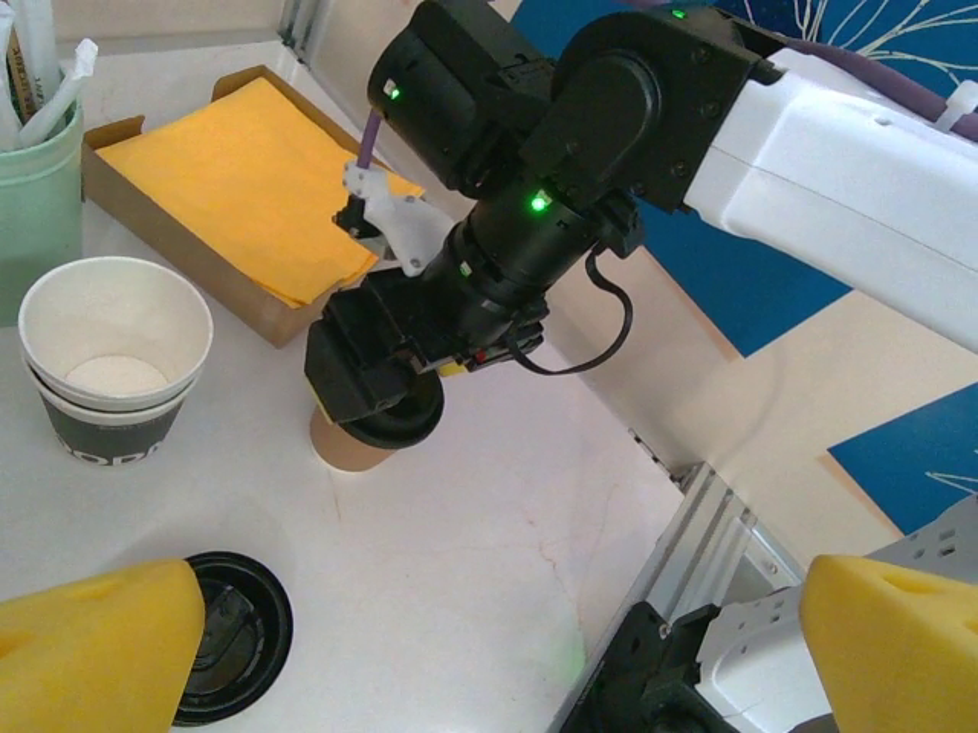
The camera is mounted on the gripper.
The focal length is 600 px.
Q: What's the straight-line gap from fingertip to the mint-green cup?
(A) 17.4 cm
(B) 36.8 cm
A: B
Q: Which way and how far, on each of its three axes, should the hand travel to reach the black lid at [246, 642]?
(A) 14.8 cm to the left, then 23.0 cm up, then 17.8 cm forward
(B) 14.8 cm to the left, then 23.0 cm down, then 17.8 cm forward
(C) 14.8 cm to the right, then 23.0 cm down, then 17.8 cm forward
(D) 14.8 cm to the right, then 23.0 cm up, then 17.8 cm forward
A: B
